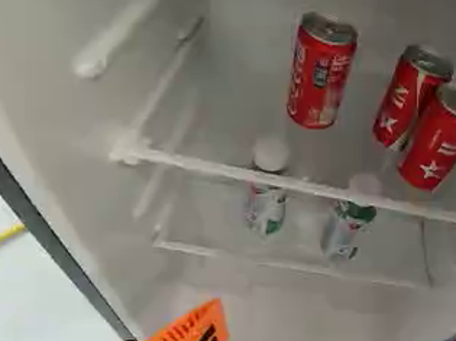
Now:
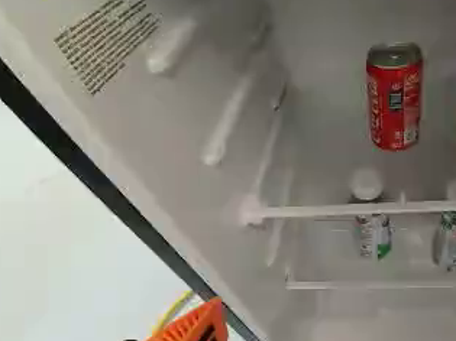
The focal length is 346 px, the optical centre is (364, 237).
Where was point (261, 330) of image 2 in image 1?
[110, 287]
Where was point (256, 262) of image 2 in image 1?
[121, 208]
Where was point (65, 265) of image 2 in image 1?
out of view
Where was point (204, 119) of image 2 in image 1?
[87, 19]
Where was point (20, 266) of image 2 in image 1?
out of view
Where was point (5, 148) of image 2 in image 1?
out of view
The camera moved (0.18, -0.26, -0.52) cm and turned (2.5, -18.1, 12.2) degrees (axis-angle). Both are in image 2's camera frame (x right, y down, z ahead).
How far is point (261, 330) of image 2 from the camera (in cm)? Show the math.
Match in image 1: (110, 287)
Lens distortion: small
Corrected for the turn = (110, 287) rotated by (-2.5, 18.1, -12.2) degrees = (263, 329)
Parallax in x = 263 - 261 = 2 px, too small to triangulate
Depth: about 42.4 cm
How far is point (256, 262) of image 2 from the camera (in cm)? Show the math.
Match in image 1: (121, 208)
Lens distortion: small
Corrected for the turn = (121, 208) rotated by (-2.5, 18.1, -12.2) degrees = (259, 260)
Parallax in x = 259 - 256 = 3 px, too small to triangulate
Depth: about 40.9 cm
